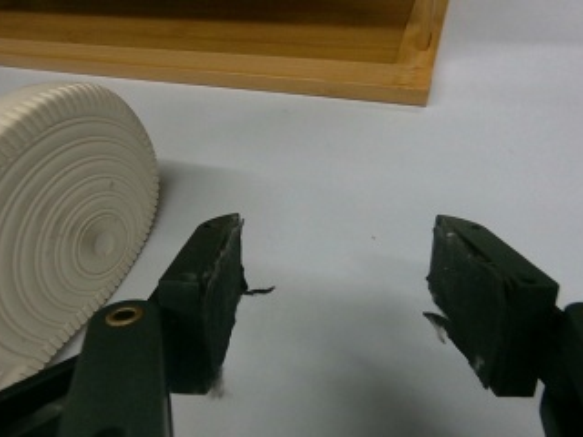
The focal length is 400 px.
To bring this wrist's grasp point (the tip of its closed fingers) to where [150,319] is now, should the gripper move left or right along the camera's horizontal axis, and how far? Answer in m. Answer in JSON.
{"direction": "left", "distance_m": 0.035}

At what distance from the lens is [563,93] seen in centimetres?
18.5

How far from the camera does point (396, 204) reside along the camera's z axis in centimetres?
16.2

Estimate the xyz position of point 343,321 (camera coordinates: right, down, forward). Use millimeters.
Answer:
(18, 36, 136)

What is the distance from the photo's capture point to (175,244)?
166mm

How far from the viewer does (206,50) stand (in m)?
0.245

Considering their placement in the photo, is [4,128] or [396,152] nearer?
[4,128]

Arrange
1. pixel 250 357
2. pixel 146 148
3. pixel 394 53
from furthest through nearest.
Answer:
pixel 394 53 > pixel 146 148 > pixel 250 357

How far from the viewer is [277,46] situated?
0.774 ft

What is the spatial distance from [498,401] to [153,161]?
15.2 cm

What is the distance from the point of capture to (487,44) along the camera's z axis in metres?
0.216

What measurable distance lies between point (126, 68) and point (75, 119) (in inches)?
5.41

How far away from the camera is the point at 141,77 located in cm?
24.4

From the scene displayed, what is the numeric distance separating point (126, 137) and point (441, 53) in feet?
0.564

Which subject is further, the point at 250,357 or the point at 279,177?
the point at 279,177

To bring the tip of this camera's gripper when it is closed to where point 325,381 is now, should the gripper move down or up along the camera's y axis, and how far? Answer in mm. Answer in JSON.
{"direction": "down", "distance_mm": 44}

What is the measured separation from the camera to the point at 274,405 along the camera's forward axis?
124 millimetres

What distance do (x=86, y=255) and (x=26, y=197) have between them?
3.1 cm

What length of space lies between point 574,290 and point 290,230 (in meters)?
0.103

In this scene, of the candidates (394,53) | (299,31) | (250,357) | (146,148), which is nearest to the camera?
(250,357)

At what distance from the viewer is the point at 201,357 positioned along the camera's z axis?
73 millimetres

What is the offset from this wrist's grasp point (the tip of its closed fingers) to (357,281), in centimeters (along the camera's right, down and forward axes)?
(1.3, 1.5, 3.2)

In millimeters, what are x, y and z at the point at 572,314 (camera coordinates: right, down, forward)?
(48, 16, 65)

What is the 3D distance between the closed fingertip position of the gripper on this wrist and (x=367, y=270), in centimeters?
4.0

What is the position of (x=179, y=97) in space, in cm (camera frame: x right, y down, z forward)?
(-6.4, -7.0, 22.9)

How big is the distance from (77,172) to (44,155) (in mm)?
13

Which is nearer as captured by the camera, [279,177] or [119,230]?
[119,230]
